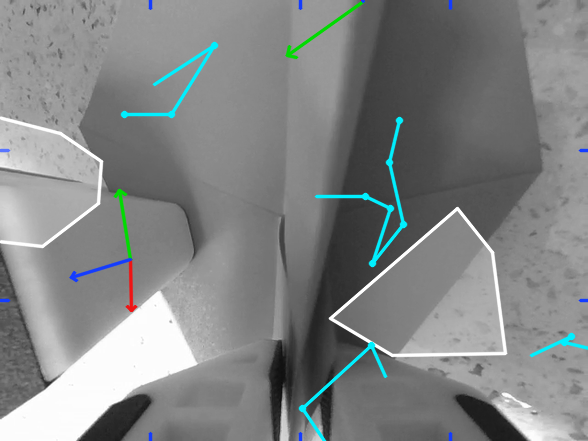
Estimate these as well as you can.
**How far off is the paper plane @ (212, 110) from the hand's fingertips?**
6.6 cm

